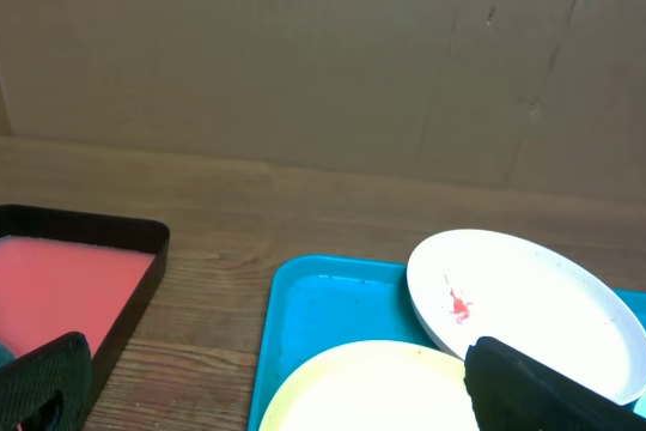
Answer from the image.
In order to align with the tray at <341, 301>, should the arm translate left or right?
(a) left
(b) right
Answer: b
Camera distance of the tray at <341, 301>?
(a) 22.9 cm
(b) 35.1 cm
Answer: b
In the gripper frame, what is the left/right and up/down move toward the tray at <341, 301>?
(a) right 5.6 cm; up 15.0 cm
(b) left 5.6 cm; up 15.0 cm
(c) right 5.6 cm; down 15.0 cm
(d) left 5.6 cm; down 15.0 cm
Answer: c
